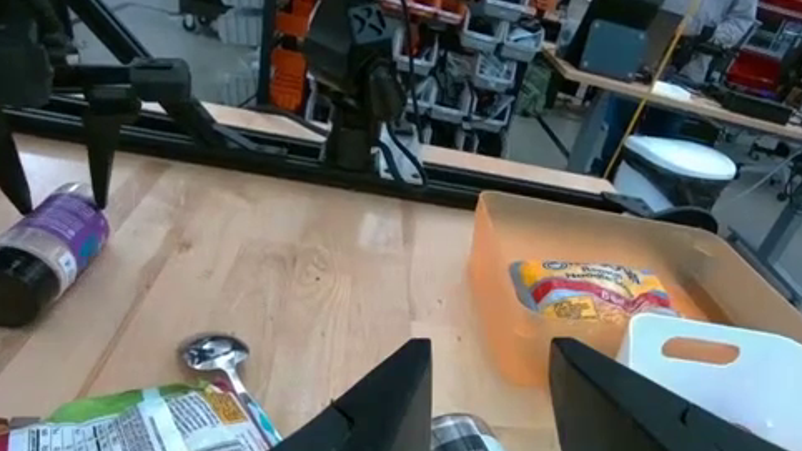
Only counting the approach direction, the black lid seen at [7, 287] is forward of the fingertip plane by 18.1cm.
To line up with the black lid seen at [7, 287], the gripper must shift left.
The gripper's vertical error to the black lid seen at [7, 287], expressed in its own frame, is 6.1cm down.
